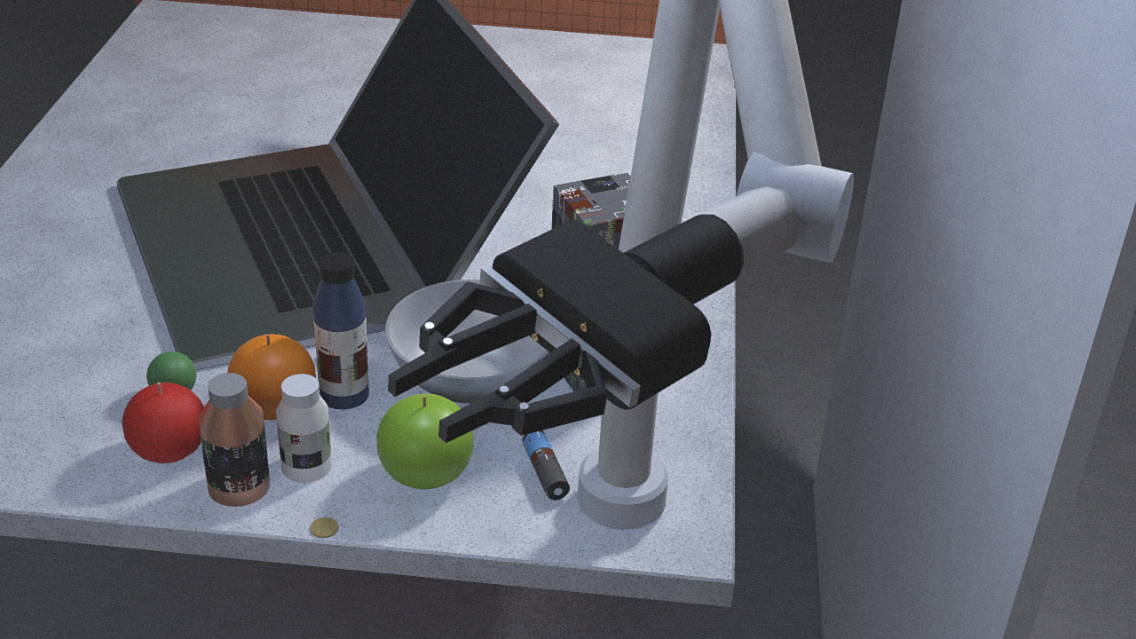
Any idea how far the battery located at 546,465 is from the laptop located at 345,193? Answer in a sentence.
Going straight from the battery located at 546,465 to the laptop located at 345,193 covers 1.6 feet.

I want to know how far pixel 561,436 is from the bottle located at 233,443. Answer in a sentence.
Going straight from pixel 561,436 to the bottle located at 233,443 covers 0.9 feet.

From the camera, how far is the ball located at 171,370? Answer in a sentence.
The range from the camera to the ball located at 171,370 is 4.2 feet.

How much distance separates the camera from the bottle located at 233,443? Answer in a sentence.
The bottle located at 233,443 lies at roughly 3.8 feet from the camera.

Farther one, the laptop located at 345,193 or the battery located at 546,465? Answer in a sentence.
Of the laptop located at 345,193 and the battery located at 546,465, the one farther from the camera is the laptop.

